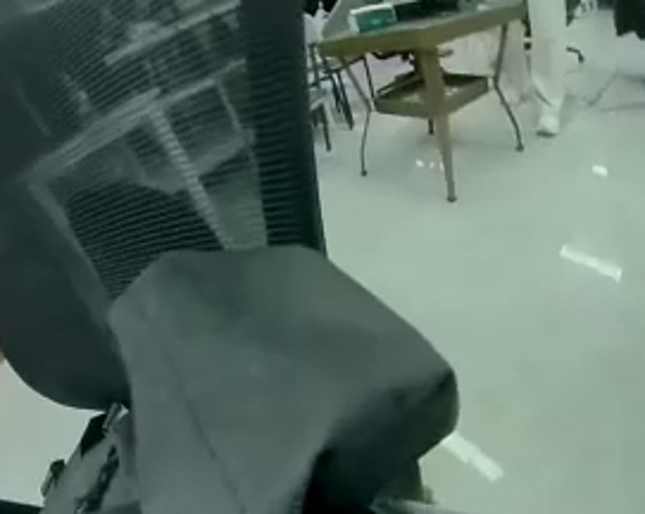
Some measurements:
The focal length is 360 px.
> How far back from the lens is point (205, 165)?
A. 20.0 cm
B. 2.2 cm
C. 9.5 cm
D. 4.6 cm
A
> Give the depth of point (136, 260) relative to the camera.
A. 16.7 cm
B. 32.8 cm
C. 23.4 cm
C
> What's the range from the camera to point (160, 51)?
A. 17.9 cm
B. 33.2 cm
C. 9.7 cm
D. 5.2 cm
A
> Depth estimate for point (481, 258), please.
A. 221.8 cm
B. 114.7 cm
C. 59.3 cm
B
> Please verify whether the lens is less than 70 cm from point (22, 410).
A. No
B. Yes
A
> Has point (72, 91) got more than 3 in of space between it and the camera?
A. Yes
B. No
A
